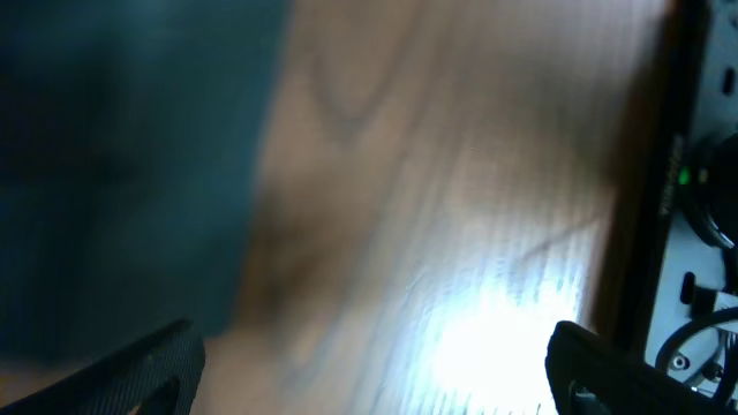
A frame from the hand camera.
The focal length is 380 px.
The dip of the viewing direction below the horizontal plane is 83°.
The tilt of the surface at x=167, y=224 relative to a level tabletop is 0°.
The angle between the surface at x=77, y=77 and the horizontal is 1°.
